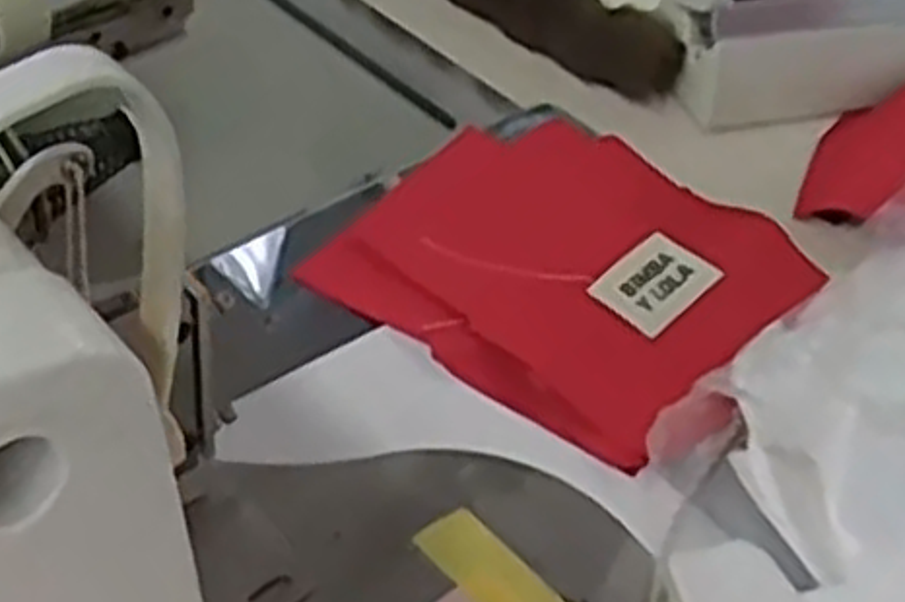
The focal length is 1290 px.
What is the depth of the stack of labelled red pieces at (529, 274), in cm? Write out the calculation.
Edge pixels: (296, 270), (824, 281)
Actual span ~ 22.7 cm
Apparent span = sqrt((824 - 296)**2 + (281 - 270)**2) = 528 px
Distance from the camera = focal length * actual span / apparent span = 1290 * 22.7 / 528 = 55.5 cm
